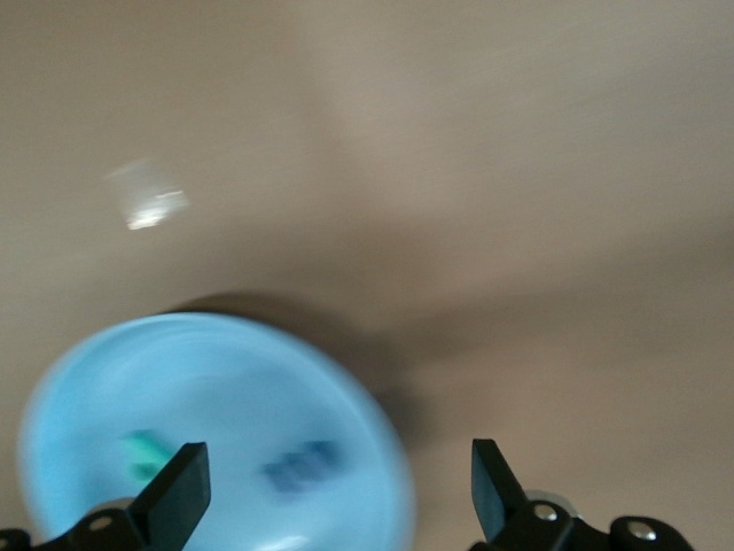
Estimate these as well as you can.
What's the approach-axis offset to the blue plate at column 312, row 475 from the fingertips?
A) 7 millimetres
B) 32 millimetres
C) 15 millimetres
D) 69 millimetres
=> D
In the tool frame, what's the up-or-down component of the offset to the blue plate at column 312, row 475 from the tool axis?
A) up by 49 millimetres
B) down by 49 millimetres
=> B
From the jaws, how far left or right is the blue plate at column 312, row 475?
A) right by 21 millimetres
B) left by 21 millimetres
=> B
